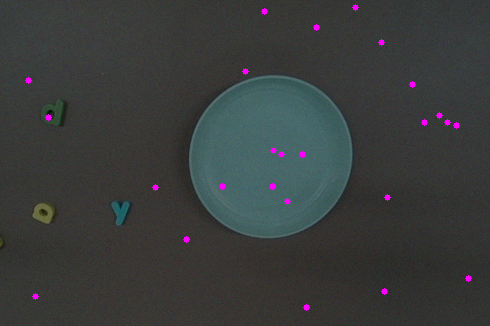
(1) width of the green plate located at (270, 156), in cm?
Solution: 19.9 cm
